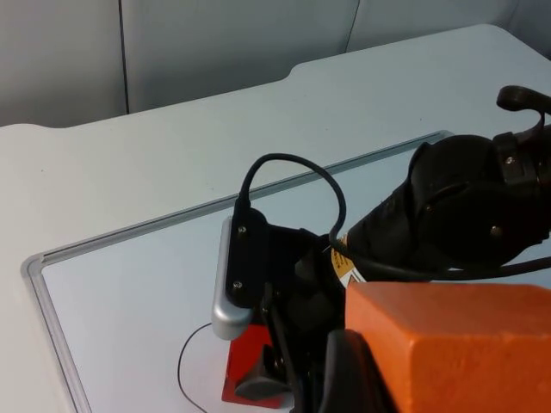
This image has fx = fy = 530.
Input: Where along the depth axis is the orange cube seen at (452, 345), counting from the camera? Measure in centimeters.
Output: 8.9
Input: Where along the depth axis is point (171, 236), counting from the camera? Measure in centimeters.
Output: 57.1
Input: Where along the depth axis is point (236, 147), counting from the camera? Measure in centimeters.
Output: 69.3
